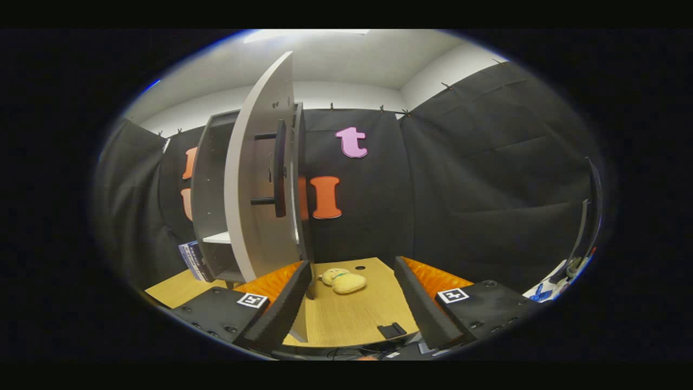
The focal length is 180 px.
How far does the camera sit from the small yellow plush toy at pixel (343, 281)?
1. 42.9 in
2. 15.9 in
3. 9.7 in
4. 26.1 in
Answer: 4
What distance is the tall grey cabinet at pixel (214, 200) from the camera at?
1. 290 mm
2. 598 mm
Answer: 2
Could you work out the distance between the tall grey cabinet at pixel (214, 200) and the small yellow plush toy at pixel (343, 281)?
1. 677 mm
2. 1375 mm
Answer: 1
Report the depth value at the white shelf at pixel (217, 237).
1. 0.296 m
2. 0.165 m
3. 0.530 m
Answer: 3
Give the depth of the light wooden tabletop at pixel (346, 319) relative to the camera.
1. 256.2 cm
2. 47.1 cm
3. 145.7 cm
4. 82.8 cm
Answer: 2
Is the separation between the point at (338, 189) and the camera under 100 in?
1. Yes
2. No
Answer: 1
